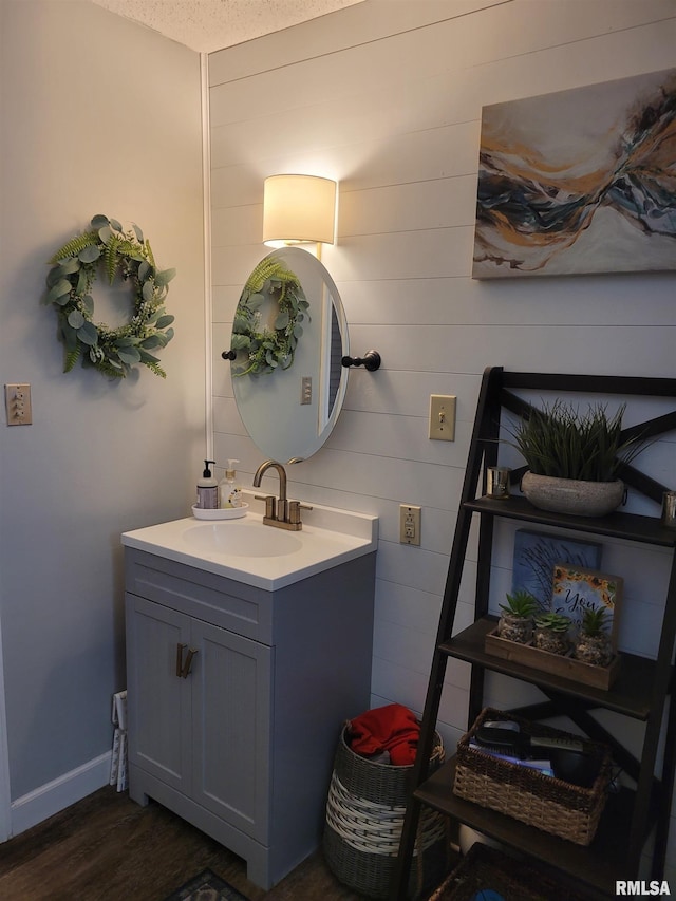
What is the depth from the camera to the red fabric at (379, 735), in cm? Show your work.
Opposite edges: (346, 735), (419, 735)
True size across the view ~ 20.5 cm
Apparent size = 419 - 346 = 73 px
Focal length ~ 670 px
Depth = focal length * true size / apparent size = 670 * 20.5 / 73 = 188.2 cm
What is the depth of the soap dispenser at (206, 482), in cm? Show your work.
Opposite edges: (207, 459), (206, 510)
True size across the view ~ 17.1 cm
Apparent size = sqrt((207 - 206)**2 + (510 - 459)**2) = 51 px
Depth = focal length * true size / apparent size = 670 * 17.1 / 51 = 224.6 cm
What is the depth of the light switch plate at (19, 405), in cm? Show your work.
Opposite edges: (17, 383), (19, 426)
True size across the view ~ 12.0 cm
Apparent size = sqrt((19 - 17)**2 + (426 - 383)**2) = 43 px
Depth = focal length * true size / apparent size = 670 * 12.0 / 43 = 187.0 cm
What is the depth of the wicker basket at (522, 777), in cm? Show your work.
Opposite edges: (457, 745), (607, 800)
True size across the view ~ 34.2 cm
Apparent size = sqrt((607 - 457)**2 + (800 - 745)**2) = 160 px
Depth = focal length * true size / apparent size = 670 * 34.2 / 160 = 143.2 cm
